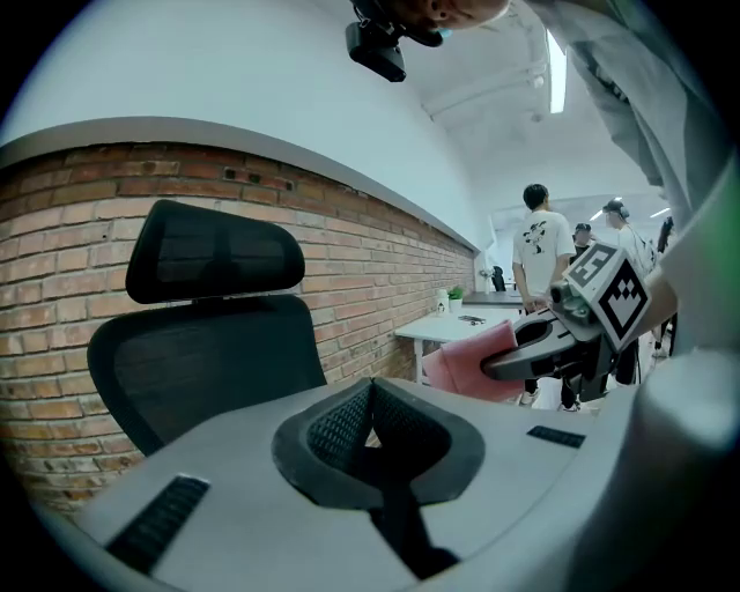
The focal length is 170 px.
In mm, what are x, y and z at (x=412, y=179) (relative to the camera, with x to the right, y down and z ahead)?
(226, -643, 860)

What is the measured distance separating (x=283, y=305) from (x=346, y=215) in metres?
0.465

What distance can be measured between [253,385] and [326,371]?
11.37 inches

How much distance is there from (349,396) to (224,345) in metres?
0.412

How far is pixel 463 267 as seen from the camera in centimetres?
214.8

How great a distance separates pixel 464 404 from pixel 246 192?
0.650m

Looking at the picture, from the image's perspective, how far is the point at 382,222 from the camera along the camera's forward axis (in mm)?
892

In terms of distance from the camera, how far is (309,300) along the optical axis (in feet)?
1.895

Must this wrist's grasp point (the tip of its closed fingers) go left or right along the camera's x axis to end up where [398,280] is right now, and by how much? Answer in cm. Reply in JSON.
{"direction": "right", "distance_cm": 14.4}

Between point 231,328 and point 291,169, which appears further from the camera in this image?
point 291,169

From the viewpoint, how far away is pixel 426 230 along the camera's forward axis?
1.316m

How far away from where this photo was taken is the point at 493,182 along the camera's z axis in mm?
2015

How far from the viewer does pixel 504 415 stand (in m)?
0.052

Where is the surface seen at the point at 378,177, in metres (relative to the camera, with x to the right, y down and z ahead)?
(0.029, -0.491, 0.650)

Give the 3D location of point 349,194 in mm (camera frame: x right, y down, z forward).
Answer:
(-99, -452, 724)

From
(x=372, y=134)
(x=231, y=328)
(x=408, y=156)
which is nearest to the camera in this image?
(x=231, y=328)

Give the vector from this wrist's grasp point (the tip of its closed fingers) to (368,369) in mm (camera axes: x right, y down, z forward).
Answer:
(-24, 300, 674)

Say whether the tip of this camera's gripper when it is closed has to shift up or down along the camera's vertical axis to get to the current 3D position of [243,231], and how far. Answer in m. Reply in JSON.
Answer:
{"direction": "up", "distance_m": 0.182}

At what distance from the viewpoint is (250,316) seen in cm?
37.8

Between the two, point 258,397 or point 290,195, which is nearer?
point 258,397

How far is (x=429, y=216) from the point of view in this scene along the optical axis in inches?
42.59

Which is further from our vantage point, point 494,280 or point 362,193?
point 494,280

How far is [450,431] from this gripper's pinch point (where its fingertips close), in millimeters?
63

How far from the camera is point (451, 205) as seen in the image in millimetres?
1346

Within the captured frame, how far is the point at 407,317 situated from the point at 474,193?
2.437m

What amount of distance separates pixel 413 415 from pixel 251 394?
47.2 cm

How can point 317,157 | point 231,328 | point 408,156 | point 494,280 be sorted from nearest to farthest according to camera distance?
point 231,328, point 317,157, point 408,156, point 494,280
